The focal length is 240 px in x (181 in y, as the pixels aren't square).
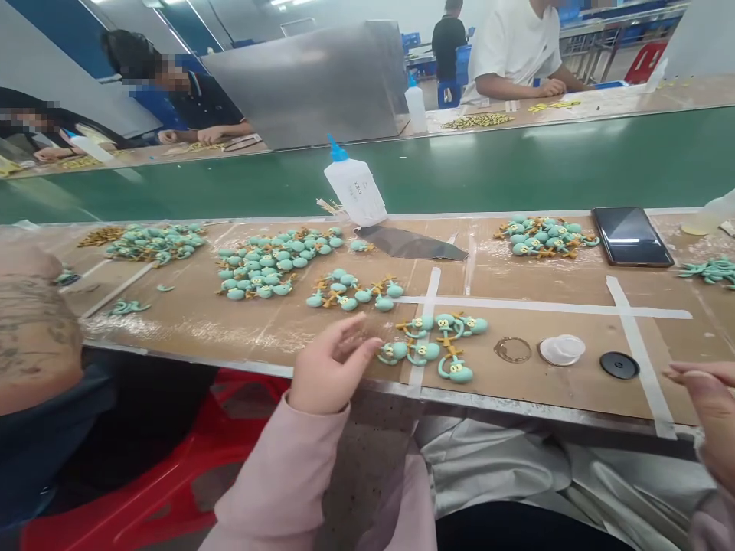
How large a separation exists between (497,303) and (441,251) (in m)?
0.158

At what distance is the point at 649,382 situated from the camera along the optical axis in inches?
7.47

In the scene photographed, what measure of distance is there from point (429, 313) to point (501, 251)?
0.618ft

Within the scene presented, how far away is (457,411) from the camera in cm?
32.8

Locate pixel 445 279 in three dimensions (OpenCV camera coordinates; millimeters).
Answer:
(125, 8, 373)

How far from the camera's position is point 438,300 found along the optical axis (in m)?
0.345

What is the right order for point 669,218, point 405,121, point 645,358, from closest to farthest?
point 645,358 → point 669,218 → point 405,121

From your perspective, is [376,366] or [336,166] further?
[336,166]

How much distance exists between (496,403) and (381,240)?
1.265 ft

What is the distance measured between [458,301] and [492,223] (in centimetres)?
22.7

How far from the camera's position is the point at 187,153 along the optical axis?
152.0cm

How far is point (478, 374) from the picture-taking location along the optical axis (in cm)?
26.1

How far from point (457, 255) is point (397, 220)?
19.0 cm

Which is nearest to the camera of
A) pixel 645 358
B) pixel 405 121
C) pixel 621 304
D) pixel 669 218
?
pixel 645 358

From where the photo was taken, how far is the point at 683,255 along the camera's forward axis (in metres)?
0.257

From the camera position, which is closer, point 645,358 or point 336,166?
point 645,358

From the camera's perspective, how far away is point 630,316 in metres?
0.233

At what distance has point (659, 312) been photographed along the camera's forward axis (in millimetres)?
224

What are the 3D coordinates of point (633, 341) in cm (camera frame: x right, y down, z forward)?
(30.1, 10.1, 21.7)

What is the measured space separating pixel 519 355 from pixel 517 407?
0.223ft

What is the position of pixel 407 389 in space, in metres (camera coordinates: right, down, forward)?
(0.048, 0.178, 0.282)

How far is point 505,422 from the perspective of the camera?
304mm
